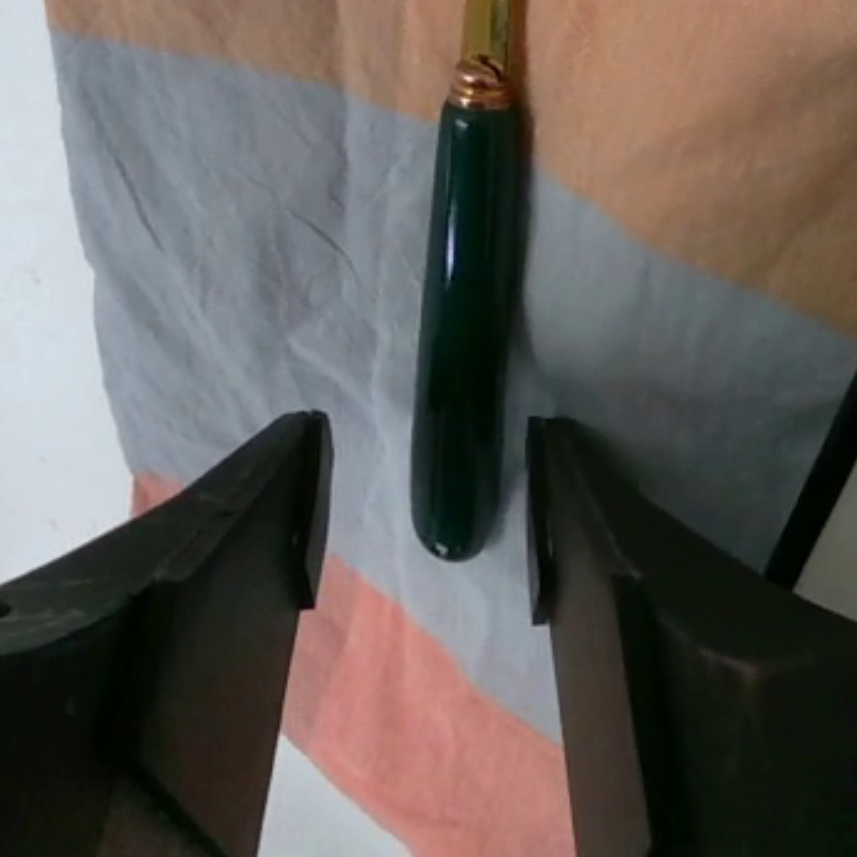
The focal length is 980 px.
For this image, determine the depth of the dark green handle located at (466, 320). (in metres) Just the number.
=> 0.135
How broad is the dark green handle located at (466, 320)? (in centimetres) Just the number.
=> 1.3
